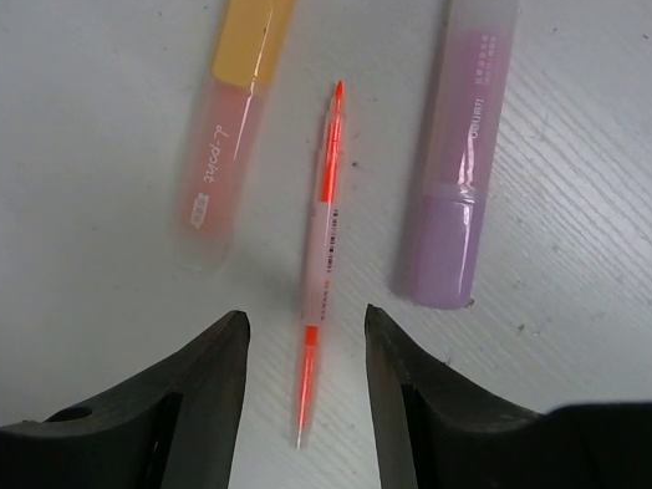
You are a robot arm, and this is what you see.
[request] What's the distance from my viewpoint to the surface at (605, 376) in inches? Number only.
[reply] 7.8
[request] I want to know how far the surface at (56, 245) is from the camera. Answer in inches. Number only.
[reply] 7.8
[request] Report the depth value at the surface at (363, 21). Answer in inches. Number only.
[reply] 7.3
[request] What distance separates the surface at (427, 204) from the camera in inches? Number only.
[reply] 7.1
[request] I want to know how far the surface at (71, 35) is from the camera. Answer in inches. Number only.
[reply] 7.4
